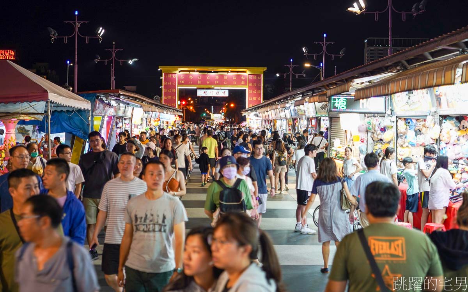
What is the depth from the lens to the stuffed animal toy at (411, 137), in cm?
989.1
